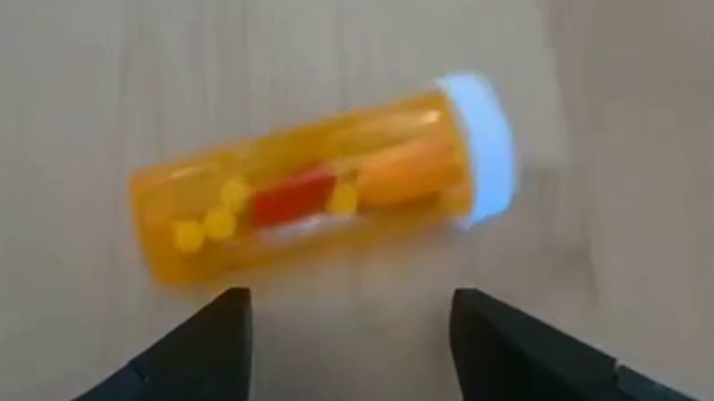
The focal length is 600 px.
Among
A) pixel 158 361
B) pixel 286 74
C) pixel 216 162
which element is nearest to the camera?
pixel 158 361

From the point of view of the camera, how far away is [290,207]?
0.102 metres

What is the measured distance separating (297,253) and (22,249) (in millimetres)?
52

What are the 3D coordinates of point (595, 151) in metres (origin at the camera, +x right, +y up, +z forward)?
(0.049, 0.010, 0.129)

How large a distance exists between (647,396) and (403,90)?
0.077m

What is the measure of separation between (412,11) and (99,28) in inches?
2.68

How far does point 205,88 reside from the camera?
0.401 feet

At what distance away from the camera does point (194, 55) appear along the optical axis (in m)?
0.124

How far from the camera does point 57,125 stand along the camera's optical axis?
0.378ft

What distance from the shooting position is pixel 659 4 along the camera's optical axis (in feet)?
0.473

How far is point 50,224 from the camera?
0.109m

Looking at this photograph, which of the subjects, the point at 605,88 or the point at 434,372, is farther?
the point at 605,88

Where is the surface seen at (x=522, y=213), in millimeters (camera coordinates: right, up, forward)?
(33, -3, 123)

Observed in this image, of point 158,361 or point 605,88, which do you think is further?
point 605,88

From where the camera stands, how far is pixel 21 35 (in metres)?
0.120

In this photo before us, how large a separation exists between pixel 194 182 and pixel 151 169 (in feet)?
0.054

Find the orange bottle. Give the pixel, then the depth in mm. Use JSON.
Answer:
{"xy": [317, 185], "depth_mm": 102}

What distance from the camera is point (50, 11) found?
0.123m
